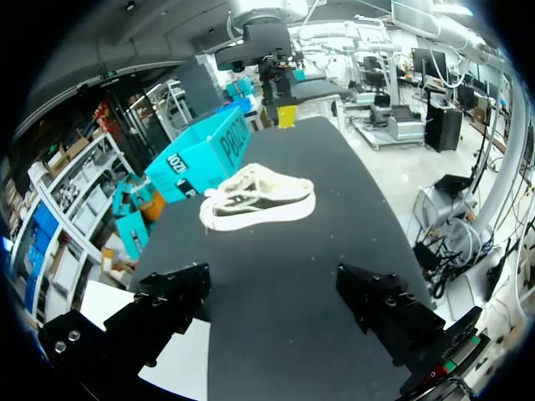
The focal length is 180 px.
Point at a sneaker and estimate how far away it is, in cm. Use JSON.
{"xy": [259, 195], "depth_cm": 31.8}
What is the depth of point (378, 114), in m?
1.77
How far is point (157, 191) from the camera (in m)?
1.41
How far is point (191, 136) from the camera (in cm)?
74.6
